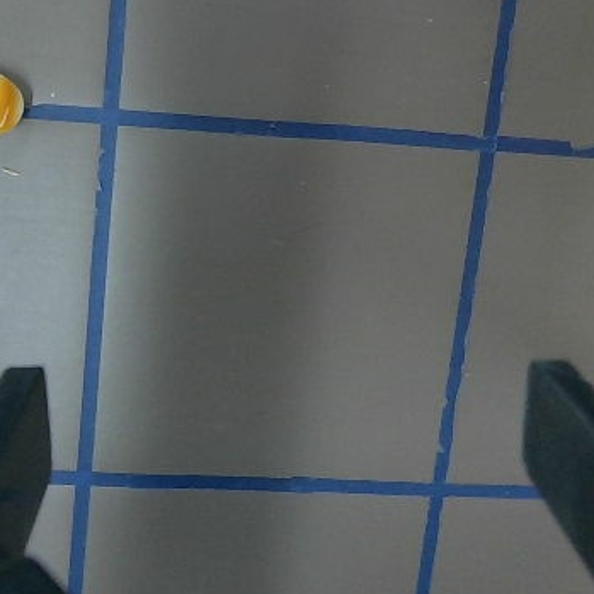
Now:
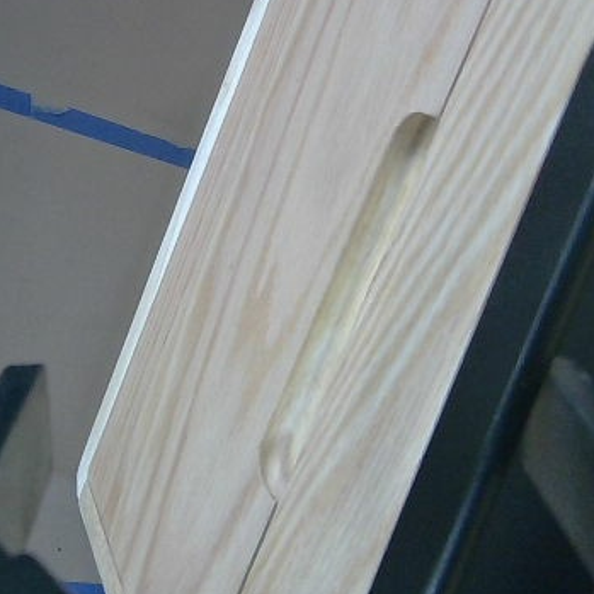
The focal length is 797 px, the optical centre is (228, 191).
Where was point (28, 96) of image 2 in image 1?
[568, 142]
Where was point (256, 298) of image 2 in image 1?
out of view
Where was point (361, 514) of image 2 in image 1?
out of view
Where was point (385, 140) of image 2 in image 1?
out of view
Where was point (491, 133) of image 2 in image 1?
out of view
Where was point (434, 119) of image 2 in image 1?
out of view
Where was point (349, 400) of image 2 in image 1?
out of view
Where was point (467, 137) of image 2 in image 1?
out of view
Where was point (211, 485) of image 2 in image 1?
out of view
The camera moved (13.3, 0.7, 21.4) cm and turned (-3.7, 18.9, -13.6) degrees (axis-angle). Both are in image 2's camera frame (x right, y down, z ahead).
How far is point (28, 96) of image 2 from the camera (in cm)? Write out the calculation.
Same point in image 1: (568, 142)
Lens distortion: small
Without the rotation = (568, 142) rotated by (3.7, -18.9, 13.6) degrees = (297, 142)
Disparity in x = 297 − 28 = 269 px
Pixels from centre = 297 − 228 = 69 px
Depth = (focal length × move right − pixels from centre × move ahead) ÷ disparity = (797 × 13.3 − 69 × 21.4) ÷ 269 = (10600.1 − 1476.6) ÷ 269 = 9123.5 ÷ 269 = 33.9 cm
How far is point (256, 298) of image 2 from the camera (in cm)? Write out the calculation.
Same point in image 1: out of view, so can't triangulate
Depth by eye ≈ 28.5 cm
